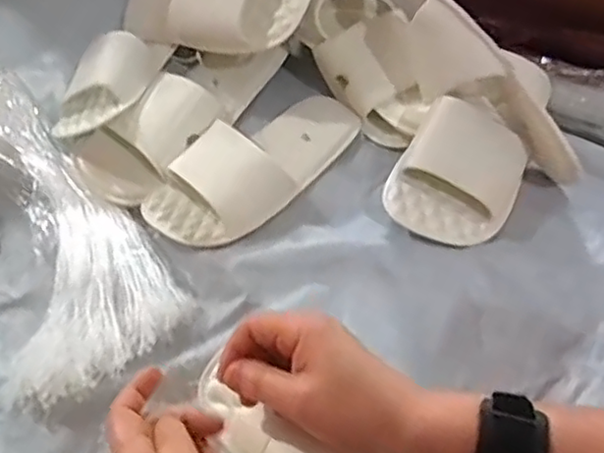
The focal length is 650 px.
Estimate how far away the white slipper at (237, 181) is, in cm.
60.6
